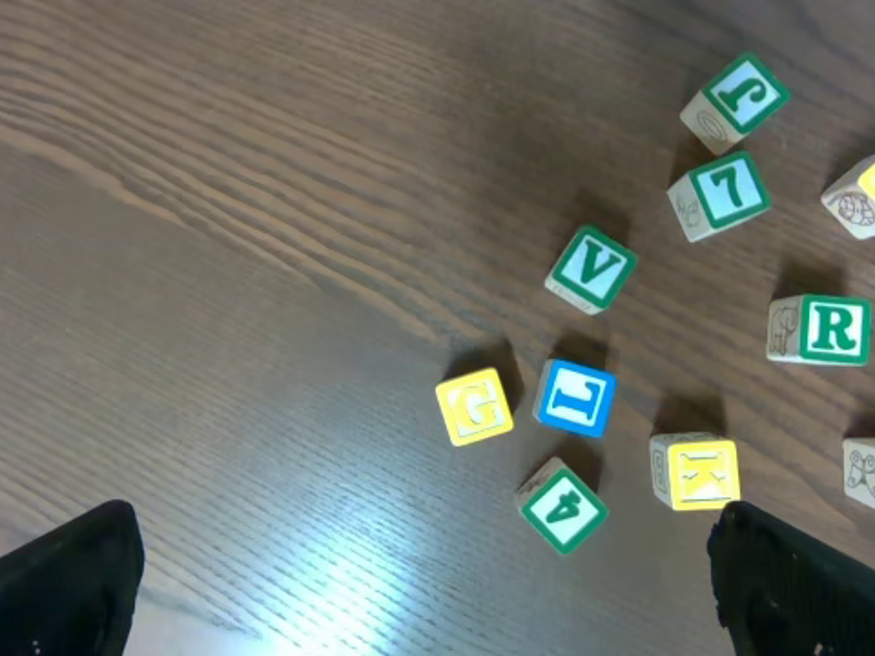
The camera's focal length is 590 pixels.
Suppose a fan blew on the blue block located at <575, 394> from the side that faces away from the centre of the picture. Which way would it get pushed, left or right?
left
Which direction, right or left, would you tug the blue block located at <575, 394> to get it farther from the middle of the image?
right
